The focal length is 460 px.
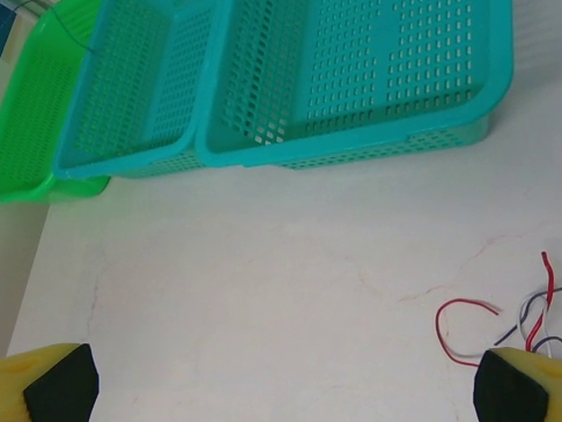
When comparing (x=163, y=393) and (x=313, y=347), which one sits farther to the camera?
(x=163, y=393)

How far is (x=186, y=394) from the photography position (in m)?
0.460

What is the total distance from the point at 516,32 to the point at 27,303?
738mm

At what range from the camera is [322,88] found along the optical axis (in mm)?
477

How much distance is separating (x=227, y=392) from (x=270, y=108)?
28.3 cm

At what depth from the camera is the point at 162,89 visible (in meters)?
0.660

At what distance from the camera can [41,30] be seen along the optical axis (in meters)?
0.798

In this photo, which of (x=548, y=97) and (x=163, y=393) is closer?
(x=548, y=97)

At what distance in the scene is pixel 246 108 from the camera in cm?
44.5

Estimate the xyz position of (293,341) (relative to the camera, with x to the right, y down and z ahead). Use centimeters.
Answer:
(1.1, 11.7, 40.9)

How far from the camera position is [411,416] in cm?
33.2

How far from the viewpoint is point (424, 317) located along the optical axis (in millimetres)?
348

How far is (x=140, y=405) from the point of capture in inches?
19.41

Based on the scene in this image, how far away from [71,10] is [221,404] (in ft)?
2.290

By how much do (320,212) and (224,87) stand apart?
0.490ft

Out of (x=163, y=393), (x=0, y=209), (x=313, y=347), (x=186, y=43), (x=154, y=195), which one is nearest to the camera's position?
(x=313, y=347)

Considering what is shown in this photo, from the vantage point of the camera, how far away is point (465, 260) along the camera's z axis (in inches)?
13.56

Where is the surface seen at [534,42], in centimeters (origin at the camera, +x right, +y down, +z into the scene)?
(20.6, -13.7, 36.5)

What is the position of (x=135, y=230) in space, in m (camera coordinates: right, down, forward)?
(-0.191, 0.026, 0.597)

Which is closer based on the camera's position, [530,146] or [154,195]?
[530,146]

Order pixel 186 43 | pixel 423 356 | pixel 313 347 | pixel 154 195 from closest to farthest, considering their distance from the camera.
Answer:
pixel 423 356, pixel 313 347, pixel 154 195, pixel 186 43

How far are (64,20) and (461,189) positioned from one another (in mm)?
754

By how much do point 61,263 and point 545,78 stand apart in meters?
0.655
